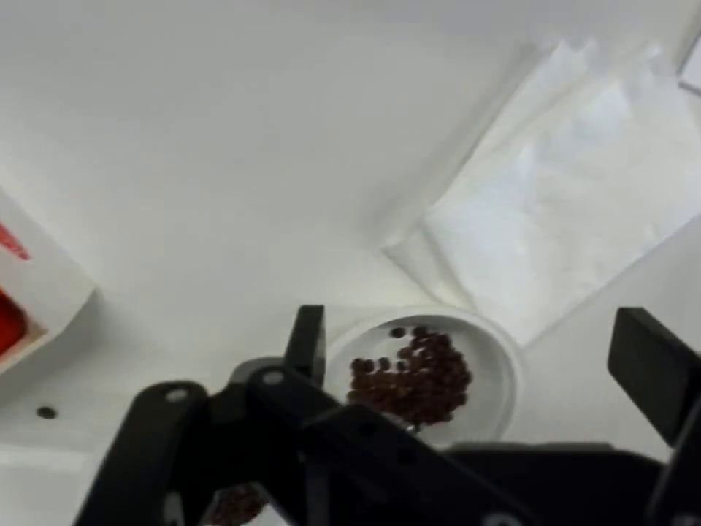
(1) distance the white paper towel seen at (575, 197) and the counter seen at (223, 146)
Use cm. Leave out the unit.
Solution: 23.6
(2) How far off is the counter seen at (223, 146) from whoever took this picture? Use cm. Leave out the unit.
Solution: 33.1
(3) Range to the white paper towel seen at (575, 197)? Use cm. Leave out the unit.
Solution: 36.4
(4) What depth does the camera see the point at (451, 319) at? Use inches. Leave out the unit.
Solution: 14.2
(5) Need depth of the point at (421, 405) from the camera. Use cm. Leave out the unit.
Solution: 40.2
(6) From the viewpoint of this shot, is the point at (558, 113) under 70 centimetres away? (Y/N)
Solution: Y
